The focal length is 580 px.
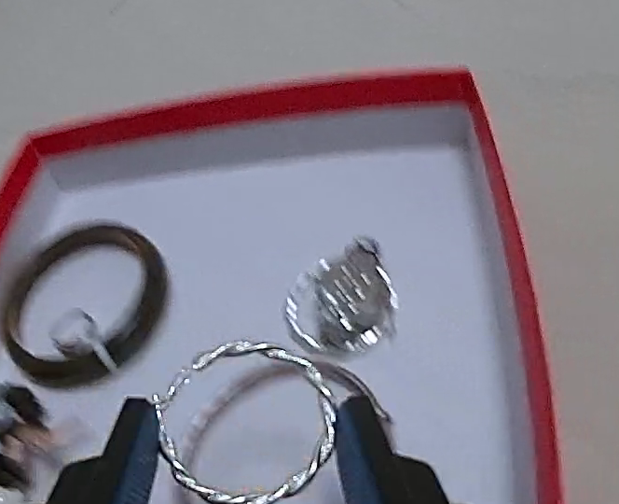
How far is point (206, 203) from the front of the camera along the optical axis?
238 millimetres

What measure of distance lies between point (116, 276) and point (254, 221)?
0.197ft

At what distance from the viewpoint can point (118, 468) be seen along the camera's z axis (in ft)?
0.30

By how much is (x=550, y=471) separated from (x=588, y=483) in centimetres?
4.2

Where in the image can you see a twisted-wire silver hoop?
(246,427)

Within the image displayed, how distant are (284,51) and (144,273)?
0.17m

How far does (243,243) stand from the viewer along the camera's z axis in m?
0.22

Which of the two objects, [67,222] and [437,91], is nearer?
[437,91]

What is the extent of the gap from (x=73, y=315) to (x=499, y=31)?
26.9 centimetres

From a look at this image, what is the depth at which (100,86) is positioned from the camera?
1.093ft

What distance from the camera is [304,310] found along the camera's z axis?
0.643 feet

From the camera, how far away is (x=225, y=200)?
9.33 inches

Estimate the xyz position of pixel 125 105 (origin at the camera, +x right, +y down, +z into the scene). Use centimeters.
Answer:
(-10.5, -8.5, 31.1)

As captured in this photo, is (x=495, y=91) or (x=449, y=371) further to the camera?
(x=495, y=91)

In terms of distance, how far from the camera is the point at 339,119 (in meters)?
0.23

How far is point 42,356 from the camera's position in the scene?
0.20 metres

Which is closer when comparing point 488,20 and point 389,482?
point 389,482

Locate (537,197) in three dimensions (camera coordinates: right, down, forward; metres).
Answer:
(0.091, -0.022, 0.216)
